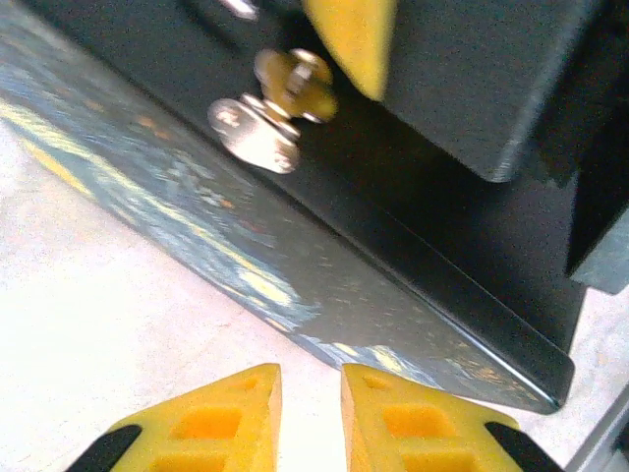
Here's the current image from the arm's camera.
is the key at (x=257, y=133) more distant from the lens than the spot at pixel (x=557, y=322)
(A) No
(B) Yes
(A)

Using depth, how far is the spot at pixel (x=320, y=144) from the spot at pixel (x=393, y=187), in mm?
24 mm

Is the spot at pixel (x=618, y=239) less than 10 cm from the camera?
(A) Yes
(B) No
(A)

